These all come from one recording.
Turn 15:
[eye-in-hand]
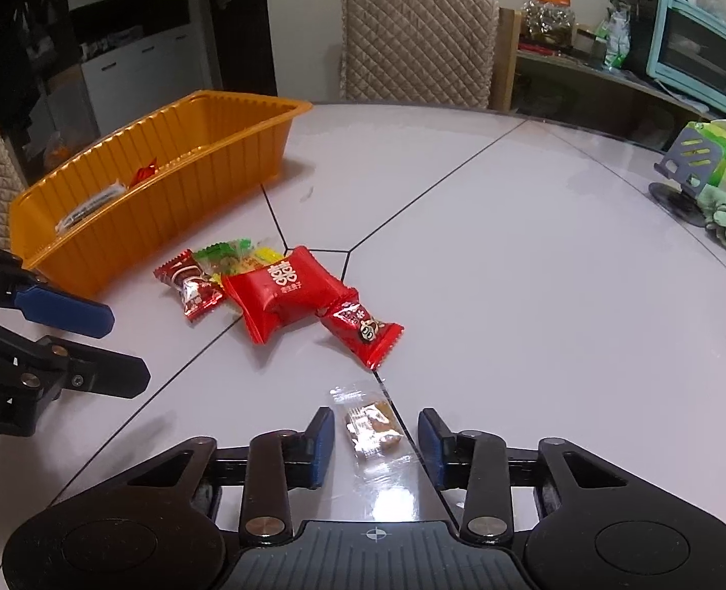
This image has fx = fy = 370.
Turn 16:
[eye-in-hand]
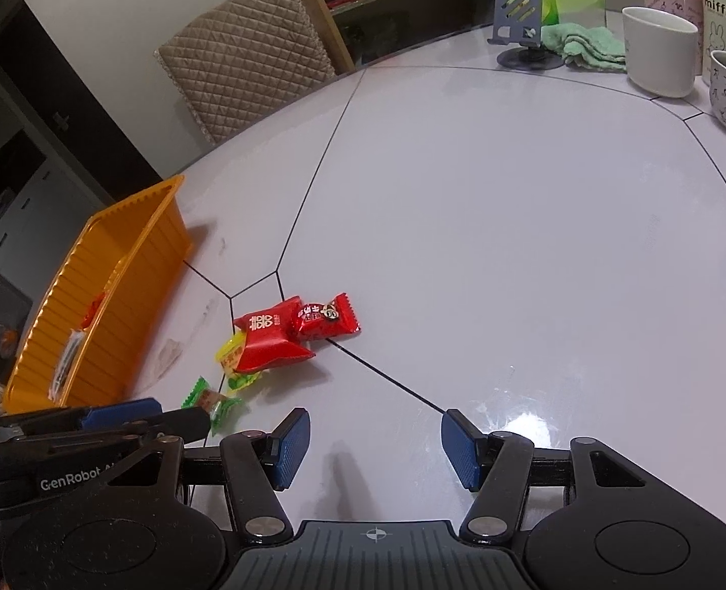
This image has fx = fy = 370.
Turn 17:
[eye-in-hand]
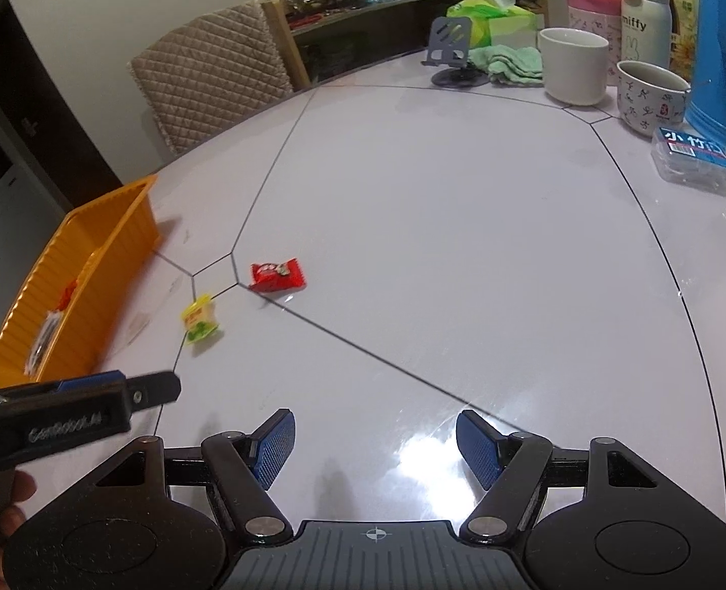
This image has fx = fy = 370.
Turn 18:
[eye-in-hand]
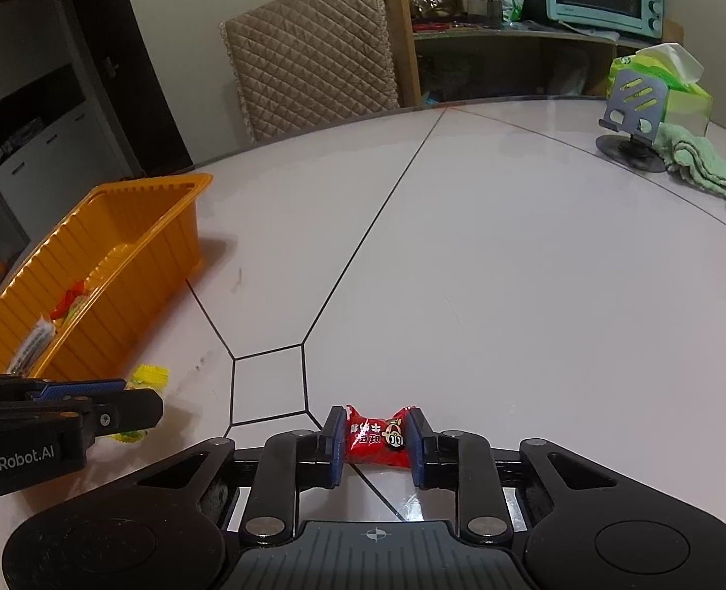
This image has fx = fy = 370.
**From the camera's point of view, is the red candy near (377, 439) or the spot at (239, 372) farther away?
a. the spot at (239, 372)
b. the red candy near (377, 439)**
a. the spot at (239, 372)

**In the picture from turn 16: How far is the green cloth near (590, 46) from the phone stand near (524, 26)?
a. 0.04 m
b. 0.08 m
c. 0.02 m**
b. 0.08 m

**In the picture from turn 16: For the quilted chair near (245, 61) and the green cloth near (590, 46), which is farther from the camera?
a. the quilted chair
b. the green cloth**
a. the quilted chair

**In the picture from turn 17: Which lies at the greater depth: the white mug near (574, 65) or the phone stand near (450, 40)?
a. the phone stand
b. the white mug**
a. the phone stand

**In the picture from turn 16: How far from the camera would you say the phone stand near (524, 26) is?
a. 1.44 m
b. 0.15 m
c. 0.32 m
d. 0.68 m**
c. 0.32 m

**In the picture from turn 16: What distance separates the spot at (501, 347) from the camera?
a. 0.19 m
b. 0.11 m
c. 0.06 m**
a. 0.19 m

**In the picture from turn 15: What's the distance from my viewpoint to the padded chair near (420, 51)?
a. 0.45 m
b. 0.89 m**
b. 0.89 m

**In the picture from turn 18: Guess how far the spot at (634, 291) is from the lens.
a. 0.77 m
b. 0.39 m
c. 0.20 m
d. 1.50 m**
c. 0.20 m

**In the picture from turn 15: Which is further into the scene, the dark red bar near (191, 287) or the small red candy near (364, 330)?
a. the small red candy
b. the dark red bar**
b. the dark red bar

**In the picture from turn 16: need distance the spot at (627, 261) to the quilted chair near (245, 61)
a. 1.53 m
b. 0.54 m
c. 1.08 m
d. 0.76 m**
c. 1.08 m

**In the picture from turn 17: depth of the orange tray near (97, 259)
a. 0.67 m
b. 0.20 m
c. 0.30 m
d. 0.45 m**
c. 0.30 m

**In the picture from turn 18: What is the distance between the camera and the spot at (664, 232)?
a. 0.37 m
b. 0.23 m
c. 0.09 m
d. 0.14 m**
b. 0.23 m

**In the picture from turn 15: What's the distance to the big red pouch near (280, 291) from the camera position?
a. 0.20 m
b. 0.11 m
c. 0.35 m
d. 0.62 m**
a. 0.20 m

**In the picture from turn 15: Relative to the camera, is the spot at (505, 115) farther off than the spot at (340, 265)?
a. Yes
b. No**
a. Yes

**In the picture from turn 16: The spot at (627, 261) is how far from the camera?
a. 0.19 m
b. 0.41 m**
a. 0.19 m

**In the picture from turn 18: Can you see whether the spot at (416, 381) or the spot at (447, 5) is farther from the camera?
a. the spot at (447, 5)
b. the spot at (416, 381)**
a. the spot at (447, 5)

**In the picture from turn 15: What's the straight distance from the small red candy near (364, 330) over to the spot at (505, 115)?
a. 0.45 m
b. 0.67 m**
a. 0.45 m

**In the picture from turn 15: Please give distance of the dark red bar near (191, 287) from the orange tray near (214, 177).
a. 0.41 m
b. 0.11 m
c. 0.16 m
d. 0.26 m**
b. 0.11 m

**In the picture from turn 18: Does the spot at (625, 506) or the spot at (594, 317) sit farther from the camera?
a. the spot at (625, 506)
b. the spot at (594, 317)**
b. the spot at (594, 317)

